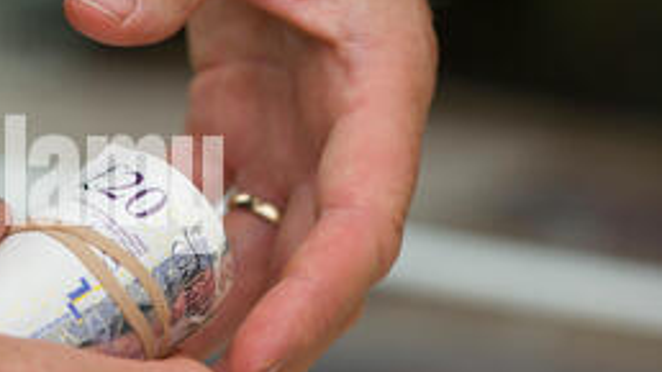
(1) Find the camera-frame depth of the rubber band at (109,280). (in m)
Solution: ~0.522 metres.
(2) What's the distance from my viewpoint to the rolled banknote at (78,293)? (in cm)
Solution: ~51.8 centimetres.
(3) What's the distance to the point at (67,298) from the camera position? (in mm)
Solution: ~516 millimetres.
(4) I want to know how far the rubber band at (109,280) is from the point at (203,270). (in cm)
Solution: ~3.3 centimetres.
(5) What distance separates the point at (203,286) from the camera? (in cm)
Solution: ~54.8 centimetres.
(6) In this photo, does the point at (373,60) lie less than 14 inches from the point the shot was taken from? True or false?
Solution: False.
